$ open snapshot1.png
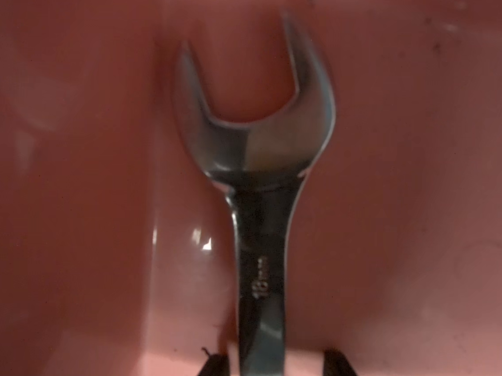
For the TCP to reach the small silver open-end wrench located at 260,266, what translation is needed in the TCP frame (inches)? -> 0.2 inches to the left, 1.5 inches up and 0.1 inches forward, relative to the hand.
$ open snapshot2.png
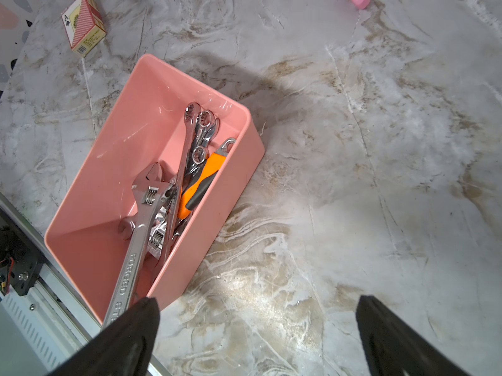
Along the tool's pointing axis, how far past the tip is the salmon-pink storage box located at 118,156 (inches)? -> Around 7.3 inches to go.
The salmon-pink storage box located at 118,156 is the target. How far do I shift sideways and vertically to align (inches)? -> It needs 6.9 inches to the left and 0.2 inches up.
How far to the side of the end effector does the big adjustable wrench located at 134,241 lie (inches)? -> It comes to 5.6 inches to the left.
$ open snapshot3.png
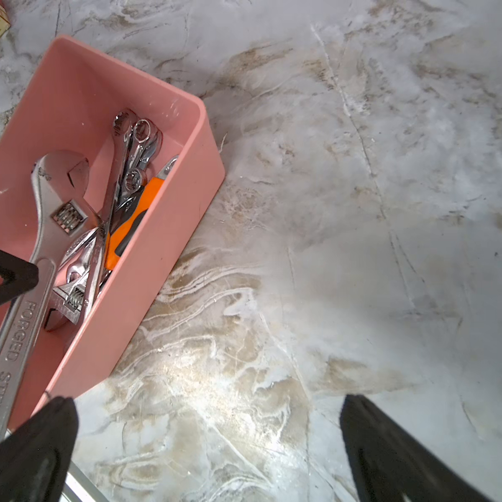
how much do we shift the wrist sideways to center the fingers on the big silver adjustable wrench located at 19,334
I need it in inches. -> Roughly 5.0 inches to the left for the big silver adjustable wrench located at 19,334.
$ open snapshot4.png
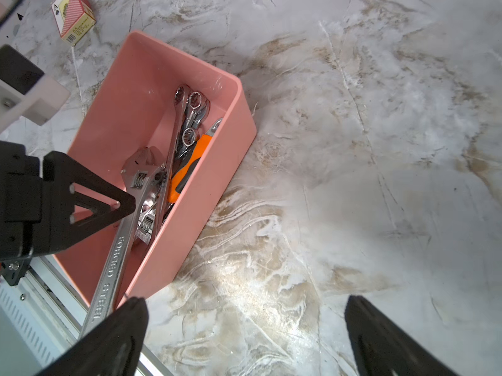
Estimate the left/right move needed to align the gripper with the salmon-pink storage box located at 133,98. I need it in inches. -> 5.5 inches to the left, roughly.
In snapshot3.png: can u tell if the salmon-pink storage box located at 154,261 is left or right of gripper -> Looks like left.
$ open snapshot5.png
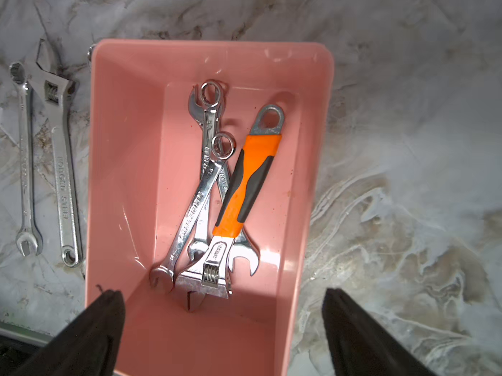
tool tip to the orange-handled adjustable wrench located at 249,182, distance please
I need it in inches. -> Roughly 4.7 inches.
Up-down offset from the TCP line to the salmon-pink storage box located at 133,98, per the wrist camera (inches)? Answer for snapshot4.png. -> 2.5 inches up.
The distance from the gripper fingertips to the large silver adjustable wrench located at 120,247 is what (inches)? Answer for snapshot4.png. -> 6.8 inches away.
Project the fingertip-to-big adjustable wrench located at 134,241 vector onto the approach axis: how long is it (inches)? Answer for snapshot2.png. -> Roughly 4.8 inches ahead of the tips.
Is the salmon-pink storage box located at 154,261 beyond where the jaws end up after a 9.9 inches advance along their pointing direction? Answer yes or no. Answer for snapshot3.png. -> No.
